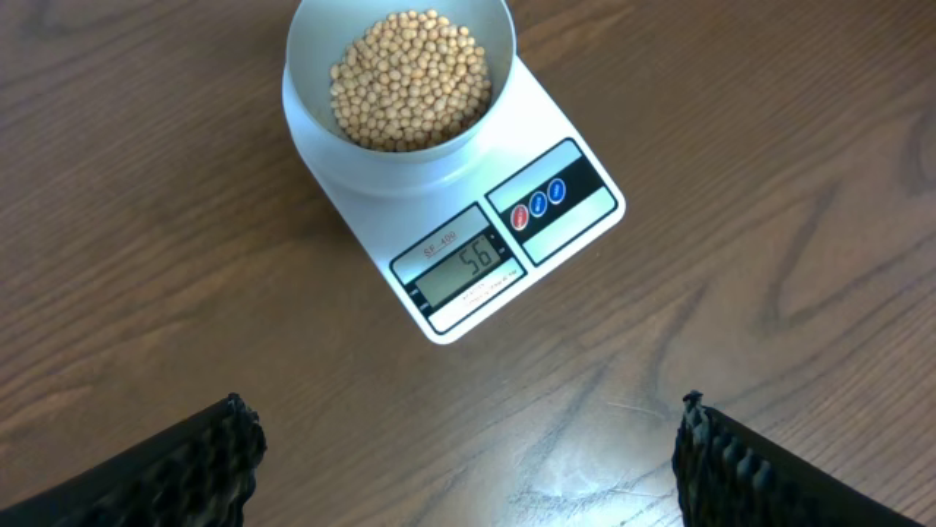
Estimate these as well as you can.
Operator: In which lateral direction, left or right, does the white kitchen scale at (366,220) sit relative to the gripper? Return JSON.
Robot: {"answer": "left"}
Operator: The pale bowl at (413,88) sideways from the fingers: how far? Measure in centimetres. Round it. Return JSON. Positive means right.
Robot: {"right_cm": -3}
Operator: Work out how far the pale bowl at (413,88) is from the camera's viewpoint. Measure in centimetres. Round it. Return JSON.
Robot: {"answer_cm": 28}
